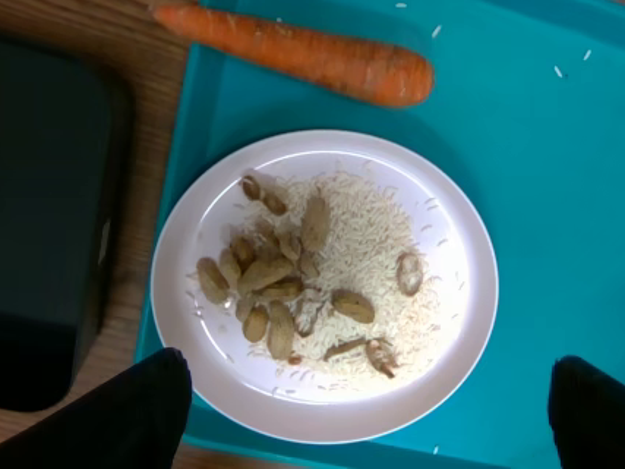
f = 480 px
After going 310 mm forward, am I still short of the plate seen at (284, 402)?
No

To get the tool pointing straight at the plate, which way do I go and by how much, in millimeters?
To point right at the plate, I need to shift 52 mm to the left and 162 mm down.

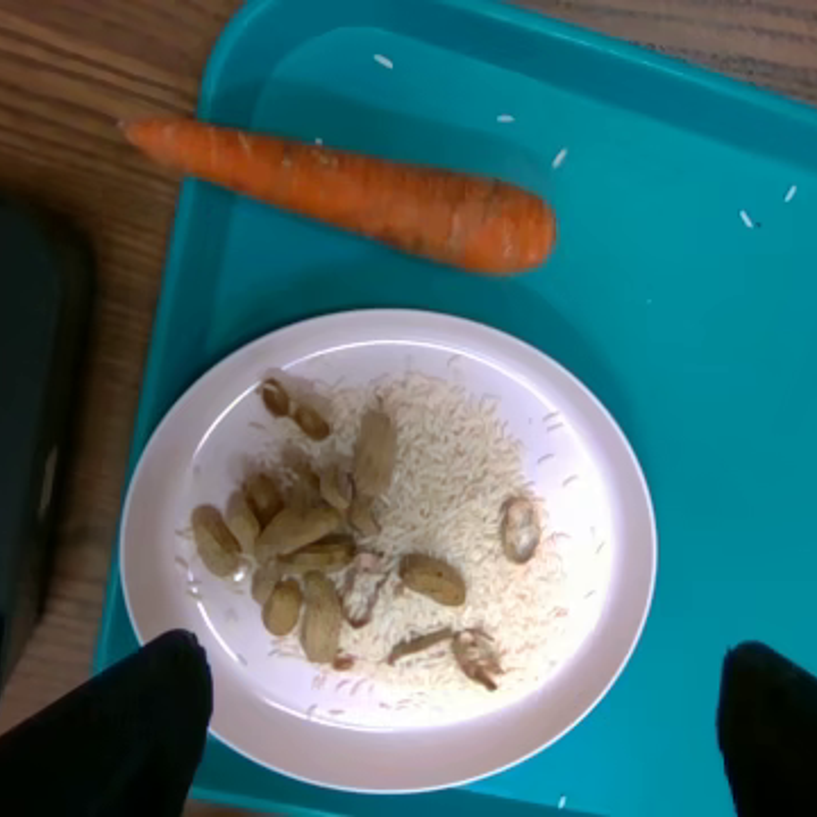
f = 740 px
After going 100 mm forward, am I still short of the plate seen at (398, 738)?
Yes

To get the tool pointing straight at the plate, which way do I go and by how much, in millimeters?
To point right at the plate, I need to shift 27 mm to the left and 172 mm down.

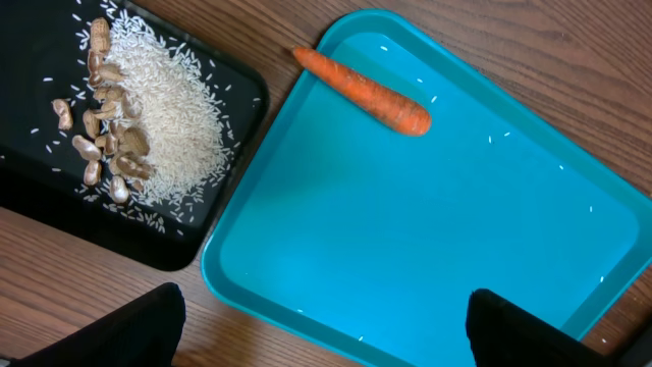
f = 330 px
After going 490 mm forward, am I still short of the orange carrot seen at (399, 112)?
No

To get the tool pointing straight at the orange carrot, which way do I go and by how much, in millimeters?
To point right at the orange carrot, I need to shift 60 mm to the right and 6 mm up.

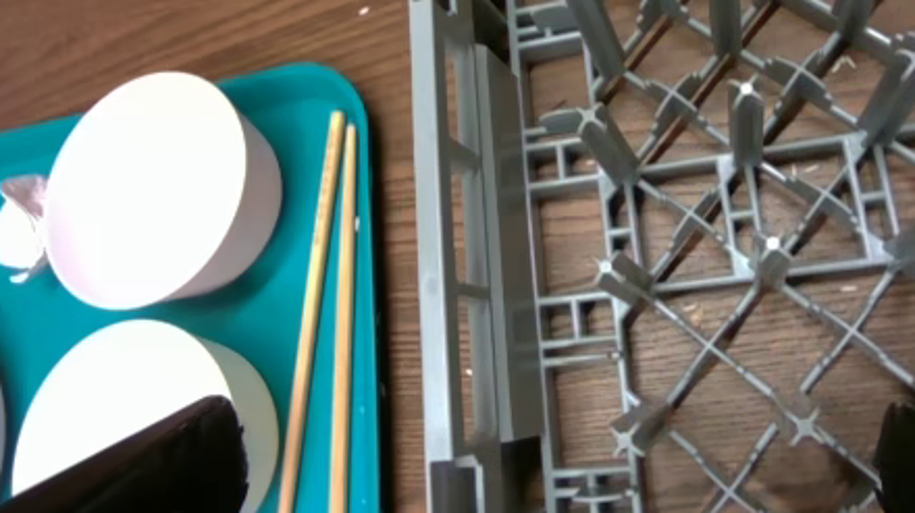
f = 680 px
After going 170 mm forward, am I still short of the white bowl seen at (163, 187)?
Yes

